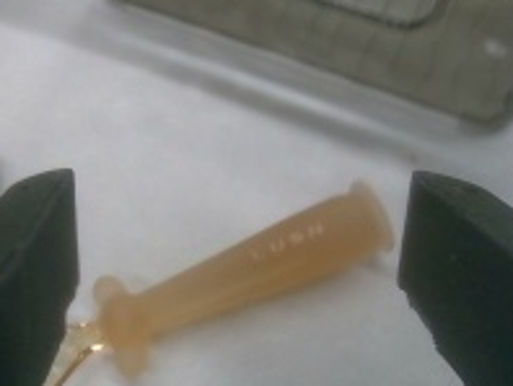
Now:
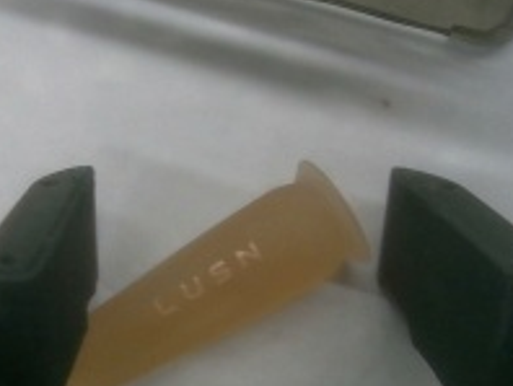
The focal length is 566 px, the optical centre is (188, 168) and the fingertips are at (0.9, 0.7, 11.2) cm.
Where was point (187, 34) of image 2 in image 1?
[280, 101]
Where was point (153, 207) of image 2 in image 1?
[247, 206]
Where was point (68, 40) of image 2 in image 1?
[201, 97]
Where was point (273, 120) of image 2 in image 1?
[334, 162]
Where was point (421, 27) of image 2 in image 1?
[441, 112]
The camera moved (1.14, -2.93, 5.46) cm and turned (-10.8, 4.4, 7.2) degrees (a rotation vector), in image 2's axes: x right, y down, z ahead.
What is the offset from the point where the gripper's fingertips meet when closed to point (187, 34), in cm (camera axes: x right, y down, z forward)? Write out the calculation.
In image 1: (280, 101)
Lens distortion: small
With the camera's turn undone = (280, 101) rotated by (10.8, -4.4, -7.2) degrees = (223, -18)
Shift in y = -18 - 34 = -52 px
Pixels from centre = -18 - 168 = -186 px
Depth = (focal length * move down - pixels from centre * move ahead) / shift = (566 * (-2.93) - (-186) * 5.46) / (-52) = (-1658.38 - (-1015.56)) / (-52) = -642.82 / (-52) = 12.4 cm
Right of the camera = (x - centre x) * depth / focal length = (187 - 188) * 12.4 / 566 = 0.0 cm
Down from the camera = (y - centre y) * depth / focal length = (34 - 168) * 12.4 / 566 = -2.9 cm
Offset = (right, down, depth) - fingertips = (0.0, -2.9, 12.4) - (0.9, 0.7, 11.2) = (-0.9, -3.6, 1.2) cm
If I closed now, would that point be between the fingertips? no
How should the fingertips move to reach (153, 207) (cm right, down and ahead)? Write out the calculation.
In image 1: (247, 206)
Lens distortion: small
With the camera's turn undone = (247, 206) rotated by (10.8, -4.4, -7.2) degrees = (201, 94)
Shift in y = 94 - 207 = -113 px
Pixels from centre = 94 - 168 = -74 px
Depth = (focal length * move down - pixels from centre * move ahead) / shift = (566 * (-2.93) - (-74) * 5.46) / (-113) = (-1658.38 - (-404.04)) / (-113) = -1254.34 / (-113) = 11.1 cm
Right of the camera = (x - centre x) * depth / focal length = (153 - 188) * 11.1 / 566 = -0.7 cm
Down from the camera = (y - centre y) * depth / focal length = (207 - 168) * 11.1 / 566 = 0.8 cm
Offset = (right, down, depth) - fingertips = (-0.7, 0.8, 11.1) - (0.9, 0.7, 11.2) = (-1.6, 0.1, -0.1) cm
If I closed now, would that point be between the fingertips? yes
